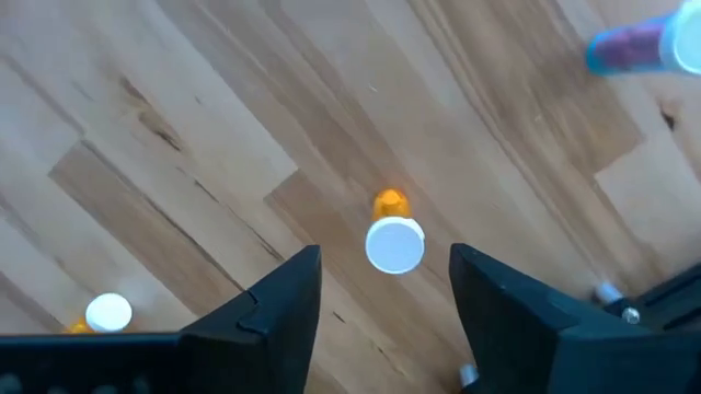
### What's the z-distance of the orange bottle at 393,234 from the camera? Report lengths in inches.
About 6.2 in from the camera.

### What's the z-distance of the surface at 149,239 from the camera? Report lengths in inches.
About 9.2 in from the camera.

### What's the z-distance of the surface at 349,143 from the camera? Report lengths in inches.
About 8.1 in from the camera.

### What's the z-distance of the surface at 148,18 from the camera? Report lengths in inches.
About 7.6 in from the camera.

### What's the z-distance of the surface at 420,123 from the camera? Report lengths in inches.
About 7.9 in from the camera.

### What's the z-distance of the surface at 204,254 from the camera? Report lengths in inches.
About 9.2 in from the camera.

